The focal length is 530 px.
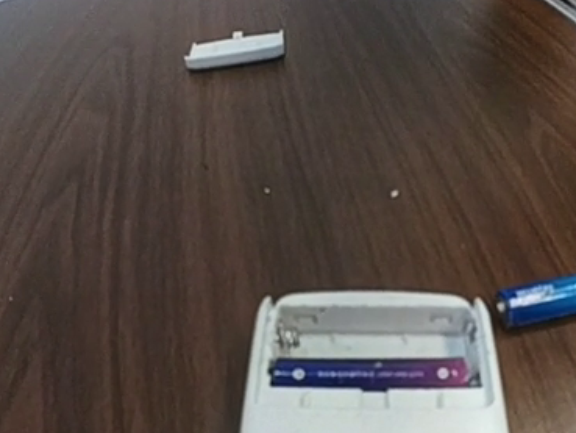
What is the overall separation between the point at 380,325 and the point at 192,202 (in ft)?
0.282

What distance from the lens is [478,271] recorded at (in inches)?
5.51

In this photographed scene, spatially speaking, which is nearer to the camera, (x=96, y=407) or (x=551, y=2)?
(x=96, y=407)

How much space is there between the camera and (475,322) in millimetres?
112

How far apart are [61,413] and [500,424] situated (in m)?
0.108

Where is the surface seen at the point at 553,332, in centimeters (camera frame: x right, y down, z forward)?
(6.8, 2.9, 12.1)

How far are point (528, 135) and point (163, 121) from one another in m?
0.151

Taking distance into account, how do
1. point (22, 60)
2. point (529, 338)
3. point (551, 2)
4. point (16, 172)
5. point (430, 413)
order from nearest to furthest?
point (430, 413)
point (529, 338)
point (16, 172)
point (551, 2)
point (22, 60)

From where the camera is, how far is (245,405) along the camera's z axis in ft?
0.332

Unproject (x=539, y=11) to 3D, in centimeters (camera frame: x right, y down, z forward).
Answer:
(15.2, -13.4, 29.0)

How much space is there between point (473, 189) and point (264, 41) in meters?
0.151

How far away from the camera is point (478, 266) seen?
0.141 metres

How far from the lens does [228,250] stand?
0.159 metres

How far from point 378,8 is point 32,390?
0.887 ft

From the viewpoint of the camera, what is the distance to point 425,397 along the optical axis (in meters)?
0.098

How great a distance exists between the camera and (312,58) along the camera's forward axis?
0.252 metres

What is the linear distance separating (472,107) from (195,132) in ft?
0.372

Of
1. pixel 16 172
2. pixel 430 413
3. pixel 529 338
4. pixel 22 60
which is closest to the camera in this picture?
pixel 430 413

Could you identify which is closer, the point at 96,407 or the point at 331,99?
the point at 96,407

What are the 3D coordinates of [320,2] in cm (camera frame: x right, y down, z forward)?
(1.7, -13.5, 31.5)

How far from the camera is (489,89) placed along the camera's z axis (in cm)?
21.5

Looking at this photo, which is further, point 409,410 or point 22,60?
point 22,60

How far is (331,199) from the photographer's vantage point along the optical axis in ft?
0.560
